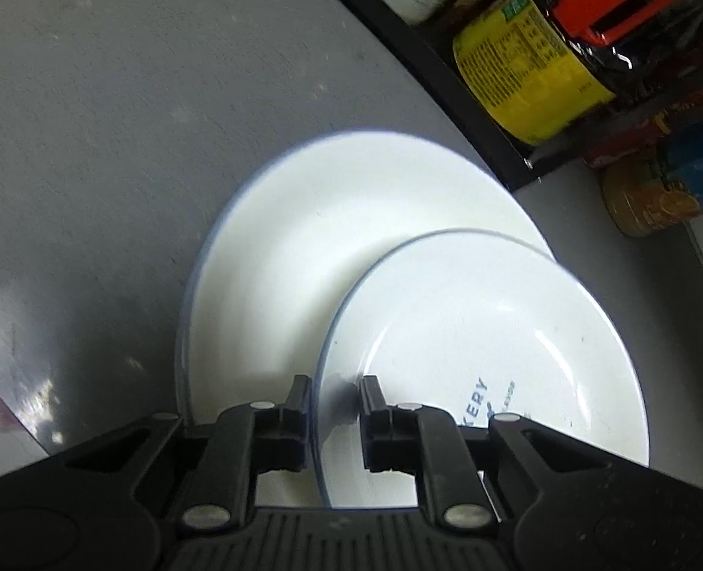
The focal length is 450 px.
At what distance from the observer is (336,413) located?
140mm

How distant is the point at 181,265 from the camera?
0.165 metres

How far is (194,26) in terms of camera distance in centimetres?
19.2

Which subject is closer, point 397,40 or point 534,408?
point 534,408

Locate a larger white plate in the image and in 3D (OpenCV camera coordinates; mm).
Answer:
(317, 238), at (-13, -18, 167)

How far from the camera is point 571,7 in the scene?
183 mm

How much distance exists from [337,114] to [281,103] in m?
0.032

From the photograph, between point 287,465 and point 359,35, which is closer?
point 287,465

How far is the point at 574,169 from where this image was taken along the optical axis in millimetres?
352

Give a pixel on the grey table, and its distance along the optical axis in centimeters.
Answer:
(41,118), 14.4 centimeters

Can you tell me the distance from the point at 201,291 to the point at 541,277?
0.150m

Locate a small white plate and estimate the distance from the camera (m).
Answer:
(486, 359), 0.193 m

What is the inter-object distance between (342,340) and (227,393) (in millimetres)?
43

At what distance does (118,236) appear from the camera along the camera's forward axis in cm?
15.4

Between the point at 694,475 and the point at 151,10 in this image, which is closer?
the point at 151,10

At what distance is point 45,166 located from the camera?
14.3 cm

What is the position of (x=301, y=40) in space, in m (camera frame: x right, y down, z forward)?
(-0.028, -0.139, 0.226)

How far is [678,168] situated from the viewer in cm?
29.7

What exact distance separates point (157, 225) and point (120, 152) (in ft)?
0.120

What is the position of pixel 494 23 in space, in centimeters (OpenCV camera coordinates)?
(8.8, -15.8, 22.6)
